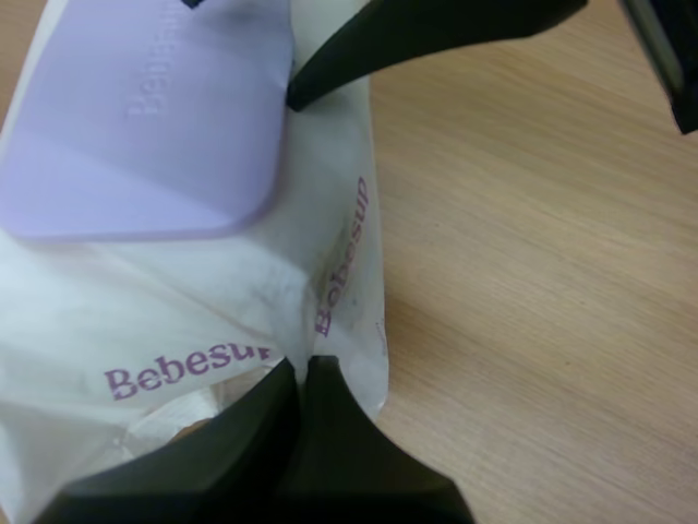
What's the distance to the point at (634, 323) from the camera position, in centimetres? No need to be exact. 18 cm
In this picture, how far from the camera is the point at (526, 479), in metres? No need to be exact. 0.16 m
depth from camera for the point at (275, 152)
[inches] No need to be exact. 4 in
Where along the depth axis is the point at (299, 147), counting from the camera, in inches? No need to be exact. 5 in
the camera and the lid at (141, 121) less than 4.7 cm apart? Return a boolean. false
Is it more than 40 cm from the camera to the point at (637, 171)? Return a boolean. false
